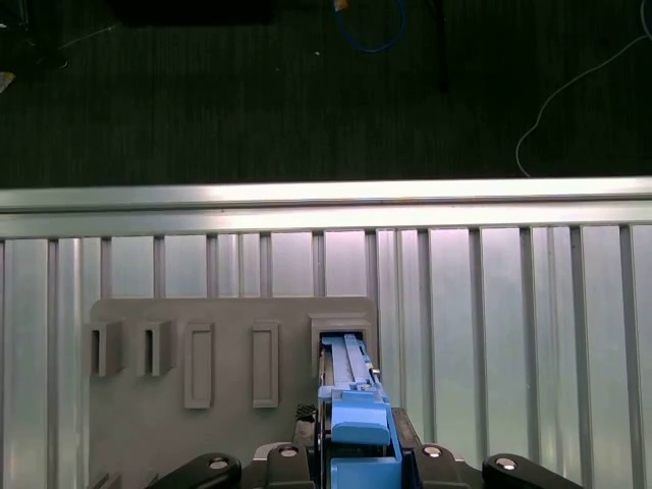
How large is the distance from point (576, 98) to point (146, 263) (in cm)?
132.2

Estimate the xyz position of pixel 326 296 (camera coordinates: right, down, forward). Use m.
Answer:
(0.000, 0.035, 0.296)

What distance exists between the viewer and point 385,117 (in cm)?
115.7

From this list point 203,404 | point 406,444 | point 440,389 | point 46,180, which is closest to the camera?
point 406,444

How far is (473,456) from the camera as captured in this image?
0.301 m

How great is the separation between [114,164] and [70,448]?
3.314 ft

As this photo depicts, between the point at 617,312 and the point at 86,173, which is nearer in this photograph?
the point at 617,312

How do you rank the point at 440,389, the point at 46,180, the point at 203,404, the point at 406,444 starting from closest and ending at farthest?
the point at 406,444, the point at 203,404, the point at 440,389, the point at 46,180

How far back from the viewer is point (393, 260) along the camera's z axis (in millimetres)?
305

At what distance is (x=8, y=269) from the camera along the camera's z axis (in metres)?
0.295

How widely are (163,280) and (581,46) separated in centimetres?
140.0

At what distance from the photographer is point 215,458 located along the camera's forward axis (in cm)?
10.4

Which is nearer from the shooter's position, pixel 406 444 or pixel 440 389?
pixel 406 444

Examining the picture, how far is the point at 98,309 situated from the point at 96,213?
0.071m

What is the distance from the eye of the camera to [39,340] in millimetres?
294

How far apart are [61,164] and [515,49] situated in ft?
4.450

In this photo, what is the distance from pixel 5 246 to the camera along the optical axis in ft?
0.970

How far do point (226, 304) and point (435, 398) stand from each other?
0.559 feet

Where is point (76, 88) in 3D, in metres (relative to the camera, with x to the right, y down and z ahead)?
(-0.709, -0.460, 1.133)

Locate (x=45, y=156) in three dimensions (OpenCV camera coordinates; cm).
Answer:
(-79.5, -26.4, 112.7)

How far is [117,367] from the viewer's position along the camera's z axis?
27.9 centimetres

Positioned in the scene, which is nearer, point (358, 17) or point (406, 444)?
point (406, 444)

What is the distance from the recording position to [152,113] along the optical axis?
1138 millimetres
